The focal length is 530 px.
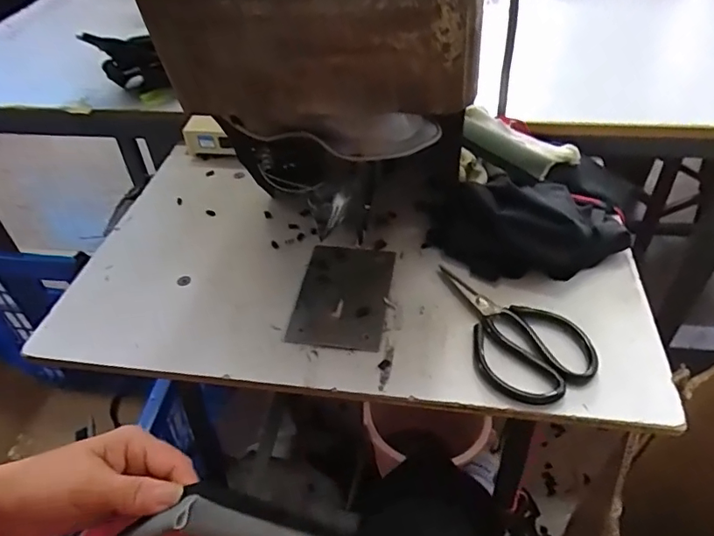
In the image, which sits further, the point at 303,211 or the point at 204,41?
the point at 303,211

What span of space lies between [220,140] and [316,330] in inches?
13.49

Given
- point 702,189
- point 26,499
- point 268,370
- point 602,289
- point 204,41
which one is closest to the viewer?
point 26,499

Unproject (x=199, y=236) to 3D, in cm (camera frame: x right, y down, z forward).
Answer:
(-19.0, -3.9, 63.6)

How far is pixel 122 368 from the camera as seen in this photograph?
49.6 centimetres

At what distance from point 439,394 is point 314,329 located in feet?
0.454

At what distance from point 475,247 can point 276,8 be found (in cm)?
32.0

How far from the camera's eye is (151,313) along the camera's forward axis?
0.552 meters

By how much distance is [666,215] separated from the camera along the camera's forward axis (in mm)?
1520

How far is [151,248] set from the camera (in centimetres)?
62.5

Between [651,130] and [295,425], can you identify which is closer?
[651,130]

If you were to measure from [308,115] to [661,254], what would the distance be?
1429mm

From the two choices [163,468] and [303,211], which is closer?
[163,468]

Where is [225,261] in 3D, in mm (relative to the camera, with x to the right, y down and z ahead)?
(-150, -7, 602)

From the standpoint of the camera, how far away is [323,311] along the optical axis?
535mm

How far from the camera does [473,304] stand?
52.3 centimetres

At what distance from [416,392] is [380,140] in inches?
8.66

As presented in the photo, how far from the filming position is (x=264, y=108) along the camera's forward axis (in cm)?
41.1

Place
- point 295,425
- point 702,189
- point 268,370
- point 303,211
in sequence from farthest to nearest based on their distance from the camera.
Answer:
point 702,189 > point 295,425 > point 303,211 > point 268,370

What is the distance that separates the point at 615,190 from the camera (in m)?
0.667

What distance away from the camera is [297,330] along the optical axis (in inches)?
20.53

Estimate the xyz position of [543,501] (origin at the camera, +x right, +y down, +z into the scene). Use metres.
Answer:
(0.374, 0.466, 1.054)

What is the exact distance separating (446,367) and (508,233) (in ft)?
0.545
